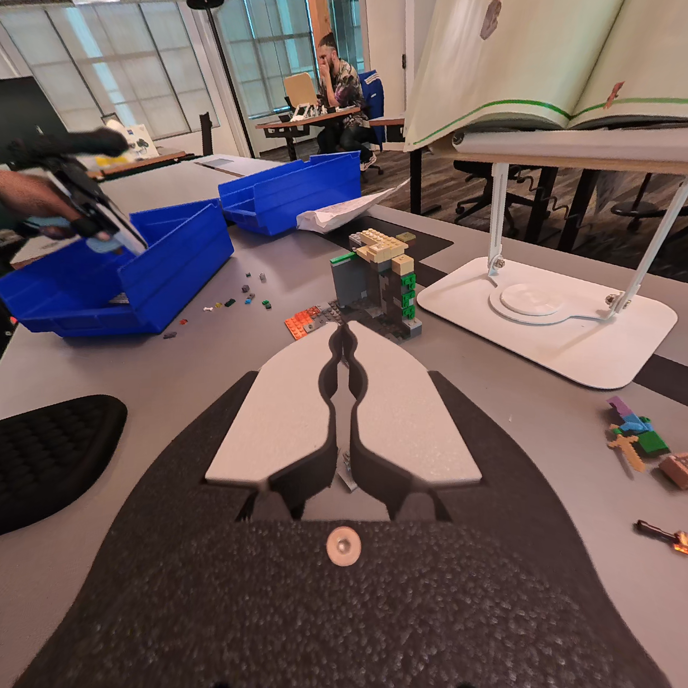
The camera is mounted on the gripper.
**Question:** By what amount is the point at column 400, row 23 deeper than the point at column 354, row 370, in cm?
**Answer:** Approximately 397.1 cm.

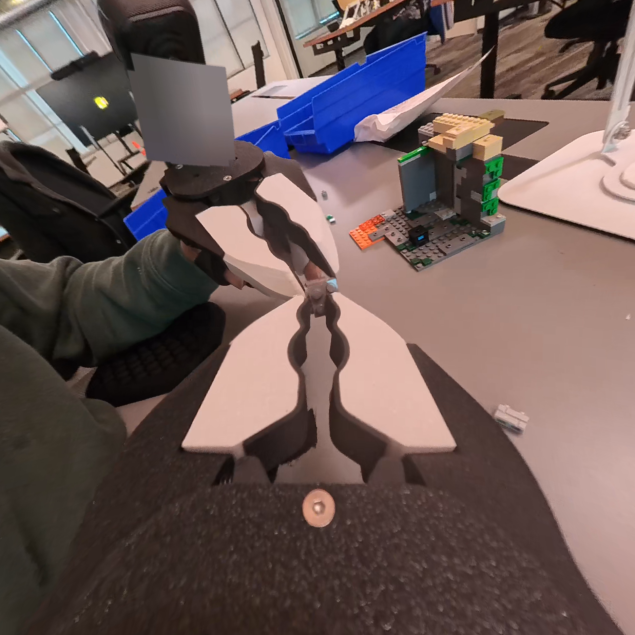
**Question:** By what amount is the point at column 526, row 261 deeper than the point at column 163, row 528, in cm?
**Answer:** Approximately 19.9 cm.

